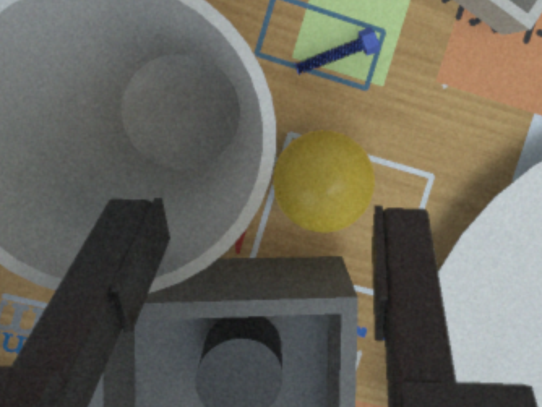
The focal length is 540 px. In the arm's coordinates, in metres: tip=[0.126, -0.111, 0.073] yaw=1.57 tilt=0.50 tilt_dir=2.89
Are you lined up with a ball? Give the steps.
Ball: at (323, 180)
Spot straight below the gripper: (271, 160)
Gap right in the image ≈ 0.019 m
Gap up in the image ≈ -0.001 m
Image right, in the arm's axes = (cos(yaw), sin(yaw)) = (cos(1.57), sin(1.57)) = (0.001, 1.000)
Image up, in the arm's axes = (-sin(yaw), cos(yaw)) = (-1.000, 0.001)
Move = gap right × image right + gap up × image up = 0.019 × (0.001, 1.000) + (-0.001) × (-1.000, 0.001) = (0.001, 0.019) m
Goal = tip + move = (0.126, -0.111) + (0.001, 0.019) = (0.127, -0.092) m
Length of the move = √(0.001² + 0.019²) = 0.019 m
Lined up (within 0.02 m)? 0.019 < 0.02, so yes
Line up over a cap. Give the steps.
Cap: at (240, 367)
Spot straight below the gripper: (271, 160)
Gap right in the image ≈ -0.010 m
Gap up in the image ≈ -0.075 m
Image right, in the arm's axes = (cos(yaw), sin(yaw)) = (cos(1.57), sin(1.57)) = (0.001, 1.000)
Image up, in the arm's axes = (-sin(yaw), cos(yaw)) = (-1.000, 0.001)
Move = gap right × image right + gap up × image up = -0.010 × (0.001, 1.000) + (-0.075) × (-1.000, 0.001) = (0.075, -0.010) m
Goal = tip + move = (0.126, -0.111) + (0.075, -0.010) = (0.201, -0.121) m
Length of the move = √(0.075² + (-0.010)²) = 0.076 m
Lined up already (within 0.02 m)? 0.076 ≥ 0.02, so no
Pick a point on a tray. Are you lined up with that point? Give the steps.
Tray: at (231, 289)
Spot straight below the gripper: (271, 160)
Gap right in the image ≈ -0.013 m
Gap up in the image ≈ -0.042 m
Image right, in the arm's axes = (cos(yaw), sin(yaw)) = (cos(1.57), sin(1.57)) = (0.001, 1.000)
Image up, in the arm's axes = (-sin(yaw), cos(yaw)) = (-1.000, 0.001)
Move = gap right × image right + gap up × image up = -0.013 × (0.001, 1.000) + (-0.042) × (-1.000, 0.001) = (0.042, -0.013) m
Goal = tip + move = (0.126, -0.111) + (0.042, -0.013) = (0.168, -0.124) m
Length of the move = √(0.042² + (-0.013)²) = 0.044 m
Lined up (within 0.02 m)? 0.044 ≥ 0.02, so no
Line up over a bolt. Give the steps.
Bolt: at (343, 51)
Spot straight below the gripper: (271, 160)
Gap right in the image ≈ 0.028 m
Gap up in the image ≈ 0.047 m
Image right, in the arm's axes = (cos(yaw), sin(yaw)) = (cos(1.57), sin(1.57)) = (0.001, 1.000)
Image up, in the arm's axes = (-sin(yaw), cos(yaw)) = (-1.000, 0.001)
Move = gap right × image right + gap up × image up = 0.028 × (0.001, 1.000) + 0.047 × (-1.000, 0.001) = (-0.047, 0.028) m
Goal = tip + move = (0.126, -0.111) + (-0.047, 0.028) = (0.079, -0.083) m
Length of the move = √((-0.047)² + 0.028²) = 0.055 m
Lined up already (within 0.02 m)? 0.055 ≥ 0.02, so no
